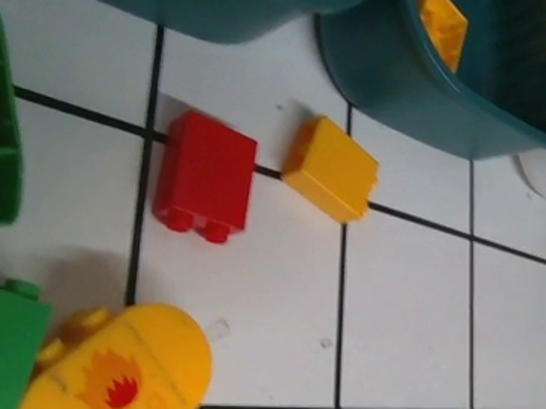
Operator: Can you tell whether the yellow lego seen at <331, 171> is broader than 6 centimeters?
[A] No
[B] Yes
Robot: [A]
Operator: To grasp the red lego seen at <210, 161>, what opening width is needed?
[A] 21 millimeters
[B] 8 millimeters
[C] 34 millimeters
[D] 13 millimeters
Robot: [C]
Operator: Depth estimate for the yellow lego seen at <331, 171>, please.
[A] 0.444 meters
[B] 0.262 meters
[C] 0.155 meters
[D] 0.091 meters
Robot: [B]
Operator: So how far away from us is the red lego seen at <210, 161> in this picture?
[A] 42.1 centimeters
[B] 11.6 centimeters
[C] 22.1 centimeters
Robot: [C]
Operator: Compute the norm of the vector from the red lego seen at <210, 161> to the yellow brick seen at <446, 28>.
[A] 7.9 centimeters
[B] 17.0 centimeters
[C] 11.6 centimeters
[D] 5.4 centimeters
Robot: [B]
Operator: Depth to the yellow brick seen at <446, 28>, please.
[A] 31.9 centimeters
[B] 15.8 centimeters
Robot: [A]
